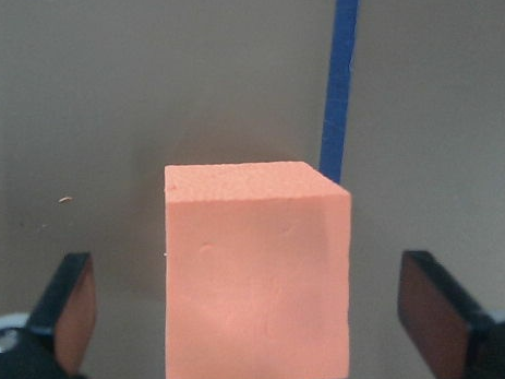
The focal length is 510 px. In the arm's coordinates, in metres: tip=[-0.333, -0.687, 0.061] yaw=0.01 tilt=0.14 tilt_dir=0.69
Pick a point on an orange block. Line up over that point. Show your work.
Orange block: pixel (256, 277)
Going straight down, the gripper lands at: (245, 267)
Error right in the image ≈ 0.004 m
Error up in the image ≈ -0.003 m
Image right, in the arm's axes = (cos(yaw), sin(yaw)) = (cos(0.01), sin(0.01)) = (1.000, 0.010)
Image up, in the arm's axes = (-sin(yaw), cos(yaw)) = (-0.010, 1.000)
Move = error right × image right + error up × image up = 0.004 × (1.000, 0.010) + (-0.003) × (-0.010, 1.000) = (0.004, -0.003) m
New position = tip + move = (-0.333, -0.687) + (0.004, -0.003) = (-0.329, -0.690) m
Distance to move = √(0.004² + (-0.003)²) = 0.005 m
Lined up before moving (within 0.02 m)? 0.005 < 0.02, so yes
